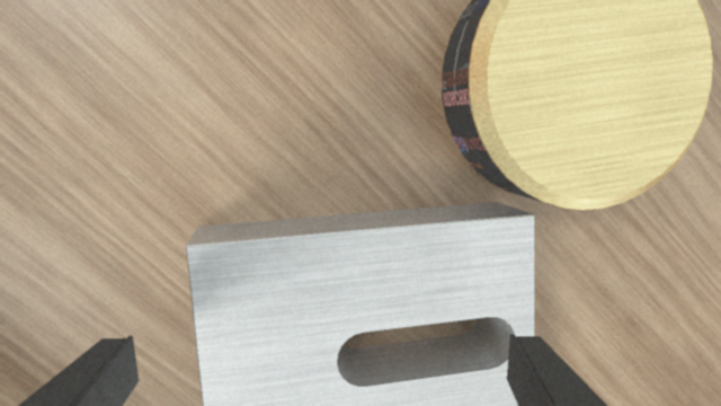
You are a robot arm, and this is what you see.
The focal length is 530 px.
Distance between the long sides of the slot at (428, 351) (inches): 0.7
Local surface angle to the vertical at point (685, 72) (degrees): 90
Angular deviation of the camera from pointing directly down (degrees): 13
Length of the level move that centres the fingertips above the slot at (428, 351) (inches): 1.6
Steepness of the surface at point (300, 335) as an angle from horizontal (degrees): 0
